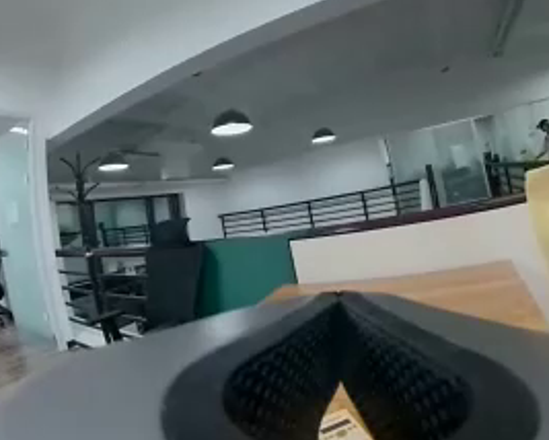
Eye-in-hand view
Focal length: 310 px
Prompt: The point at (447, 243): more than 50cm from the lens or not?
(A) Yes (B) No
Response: (A) Yes

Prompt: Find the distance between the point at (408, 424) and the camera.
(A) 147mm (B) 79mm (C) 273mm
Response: (B) 79mm

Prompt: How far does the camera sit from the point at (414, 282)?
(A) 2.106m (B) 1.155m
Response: (B) 1.155m

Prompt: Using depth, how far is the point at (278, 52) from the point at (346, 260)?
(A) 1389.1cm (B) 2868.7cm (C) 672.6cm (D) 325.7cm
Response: (D) 325.7cm

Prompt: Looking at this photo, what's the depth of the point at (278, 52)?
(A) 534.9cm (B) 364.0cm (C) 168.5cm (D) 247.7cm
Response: (B) 364.0cm

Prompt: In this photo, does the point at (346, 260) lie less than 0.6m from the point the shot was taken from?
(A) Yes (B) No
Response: (B) No

